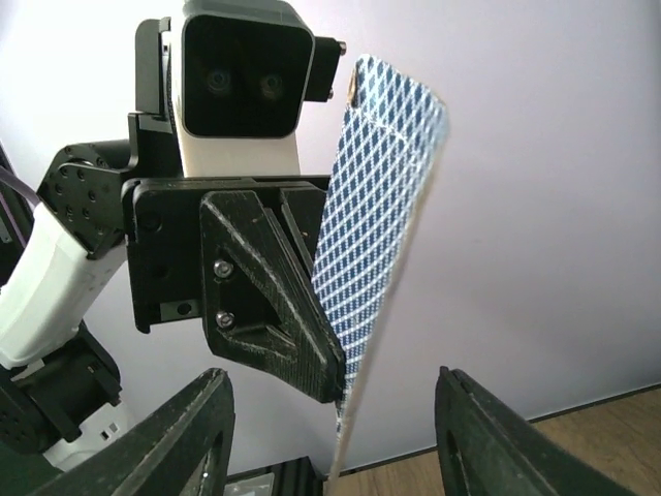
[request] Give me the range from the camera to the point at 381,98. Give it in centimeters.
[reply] About 7.5 cm
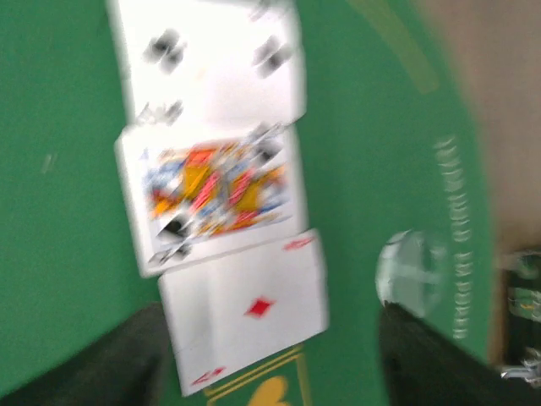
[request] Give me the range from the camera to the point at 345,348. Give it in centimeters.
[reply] About 20.5 cm
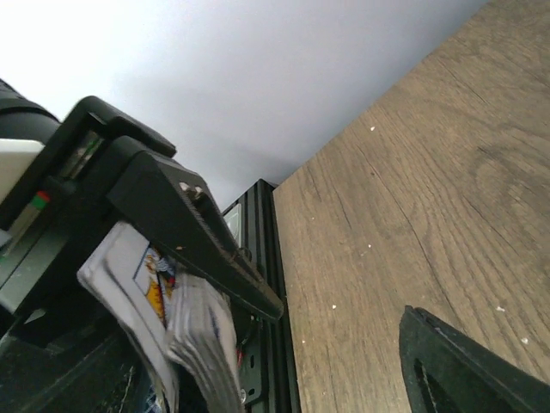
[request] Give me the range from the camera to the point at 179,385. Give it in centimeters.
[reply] About 8.2 cm
